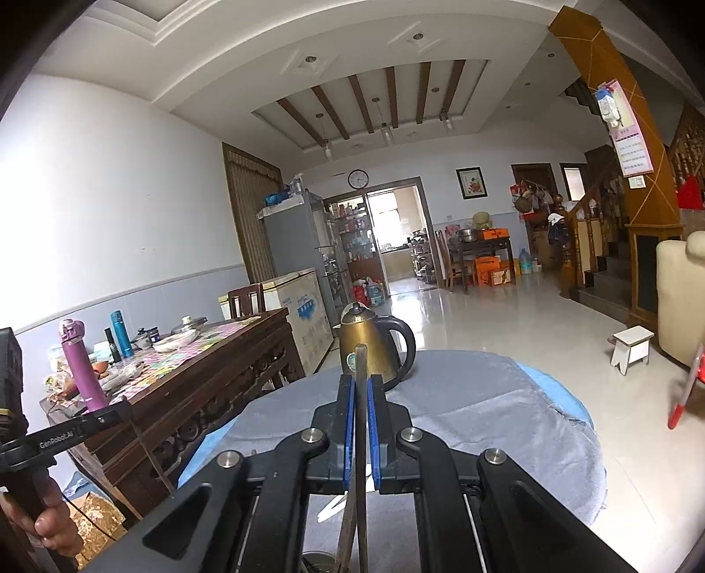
The spot at [258, 410] appears at a camera distance of 0.71 m.
Looking through the camera, the spot at [183, 123] is about 1.70 m away.
The distance separating the spot at [547, 303] and the spot at [245, 120] is roughly 3.93 m.
When the spot at [229, 251] and the spot at [304, 412] are compared by distance to the camera, the closer is the spot at [304, 412].
